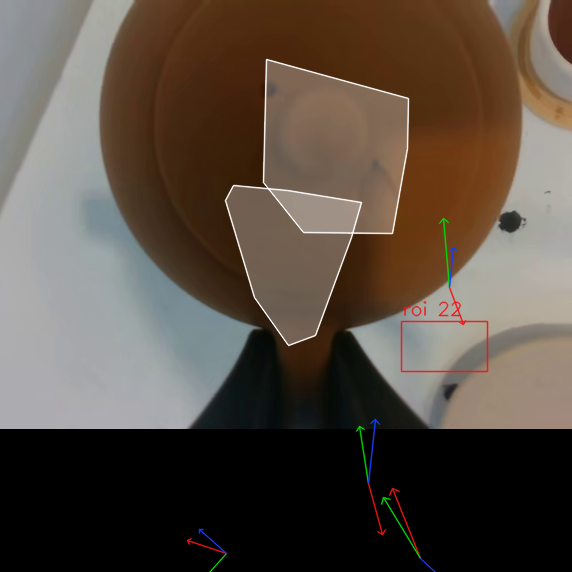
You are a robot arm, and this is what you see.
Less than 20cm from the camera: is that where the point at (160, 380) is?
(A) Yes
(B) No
(B)

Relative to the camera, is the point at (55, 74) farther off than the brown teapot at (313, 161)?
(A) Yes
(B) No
(A)

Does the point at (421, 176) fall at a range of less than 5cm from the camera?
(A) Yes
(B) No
(B)

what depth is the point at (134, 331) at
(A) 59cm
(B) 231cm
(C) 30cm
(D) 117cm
(C)

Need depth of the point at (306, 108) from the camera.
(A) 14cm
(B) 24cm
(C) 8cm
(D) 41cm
(C)

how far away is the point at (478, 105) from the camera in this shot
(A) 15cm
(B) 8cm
(B)

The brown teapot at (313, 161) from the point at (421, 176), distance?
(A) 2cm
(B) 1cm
(A)

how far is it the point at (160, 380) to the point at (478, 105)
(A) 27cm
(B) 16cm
(A)

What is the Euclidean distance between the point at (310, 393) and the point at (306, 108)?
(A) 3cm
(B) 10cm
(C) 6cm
(C)

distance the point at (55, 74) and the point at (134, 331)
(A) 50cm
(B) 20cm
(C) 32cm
(B)

